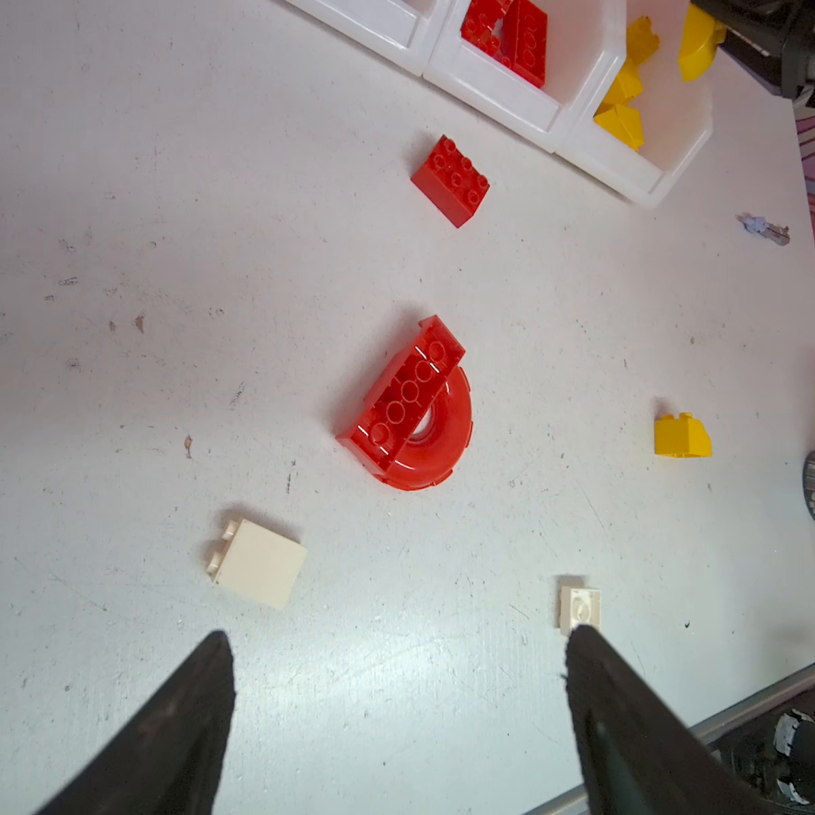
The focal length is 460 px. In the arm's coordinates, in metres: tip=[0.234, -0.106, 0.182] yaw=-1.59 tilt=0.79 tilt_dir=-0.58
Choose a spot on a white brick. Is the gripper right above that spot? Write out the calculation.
White brick: at (260, 573)
Where the gripper would land: (248, 560)
Offset right in the picture ≈ 0.007 m
Offset up in the picture ≈ -0.007 m
Picture right, in the arm's axes = (cos(yaw), sin(yaw)) = (cos(-1.59), sin(-1.59)) = (-0.019, -1.000)
Picture up, in the arm's axes = (-sin(yaw), cos(yaw)) = (1.000, -0.019)
Move = offset right × picture right + offset up × picture up = 0.007 × (-0.019, -1.000) + (-0.007) × (1.000, -0.019) = (-0.007, -0.007) m
New position = tip + move = (0.234, -0.106) + (-0.007, -0.007) = (0.227, -0.113) m
Distance to move = √((-0.007)² + (-0.007)²) = 0.010 m
Lined up (within 0.02 m)? 0.010 < 0.02, so yes
